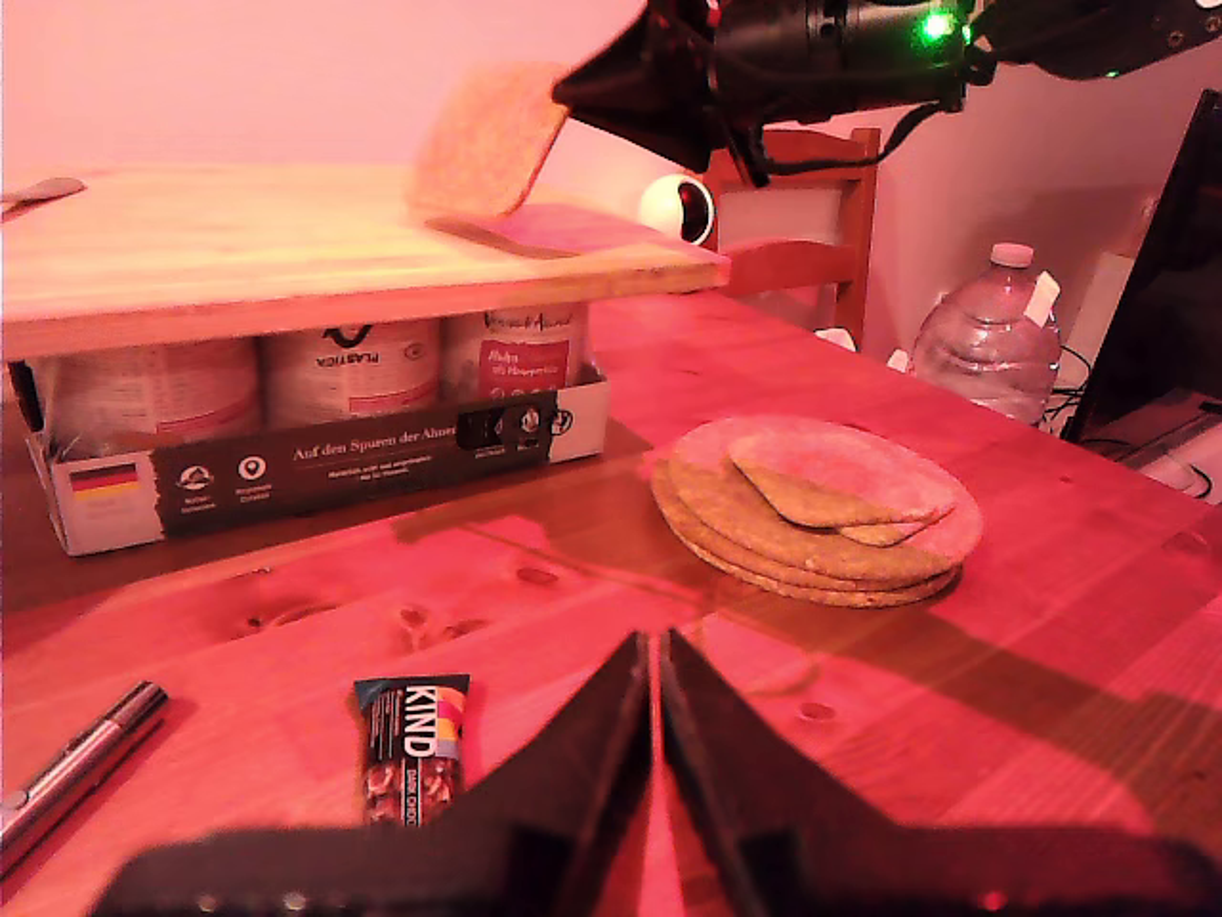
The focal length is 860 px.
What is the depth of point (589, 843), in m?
0.079
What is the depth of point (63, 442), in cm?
41.9
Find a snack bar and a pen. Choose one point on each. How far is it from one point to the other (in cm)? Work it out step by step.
Snack bar: at (413, 746), depth ≈ 32.4 cm
Pen: at (79, 765), depth ≈ 30.0 cm
Gap across the image ≈ 11.0 cm
Depth gap = 32.4 - 30.0 = 2.4 cm
Distance = √(gap across the image² + depth gap²) = √(11.0² + 2.4²) = 11.3 cm
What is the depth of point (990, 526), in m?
0.571
